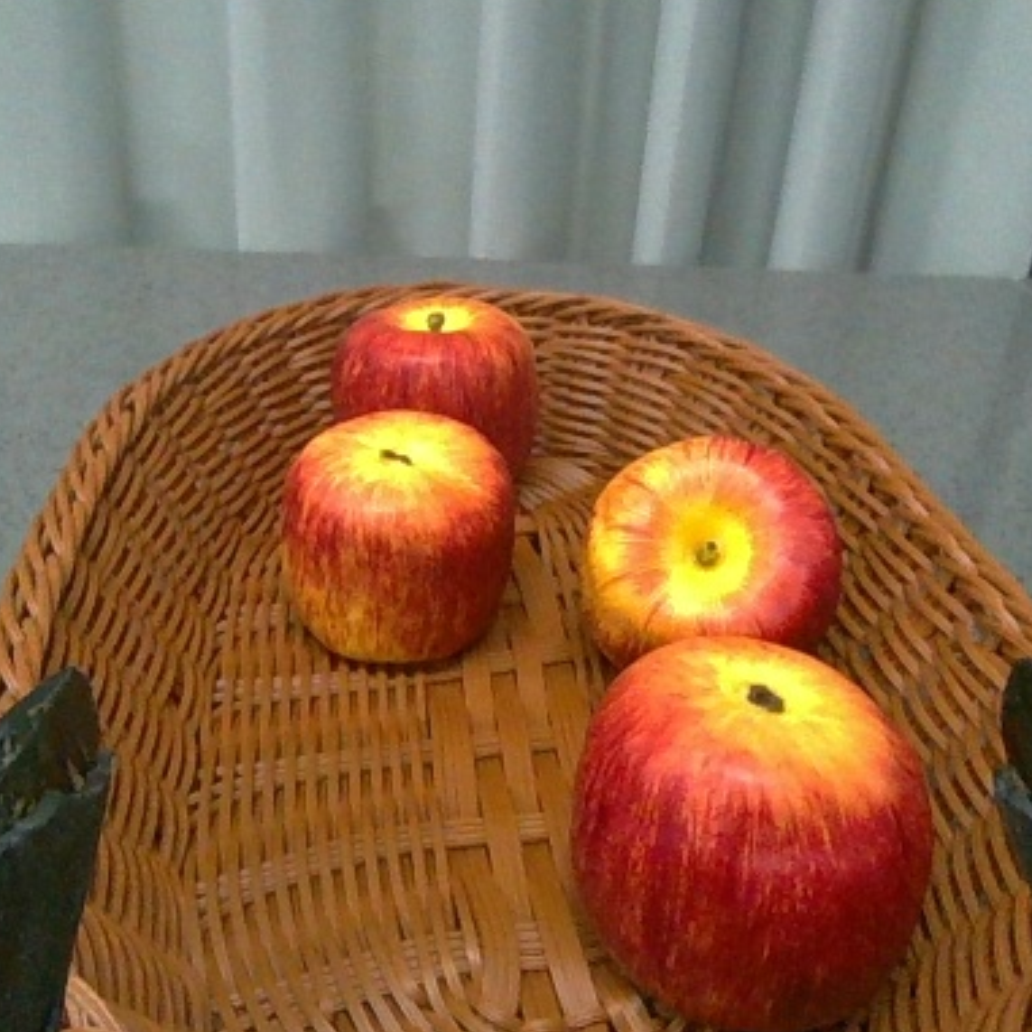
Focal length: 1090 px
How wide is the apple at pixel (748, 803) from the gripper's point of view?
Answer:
6.5 centimetres
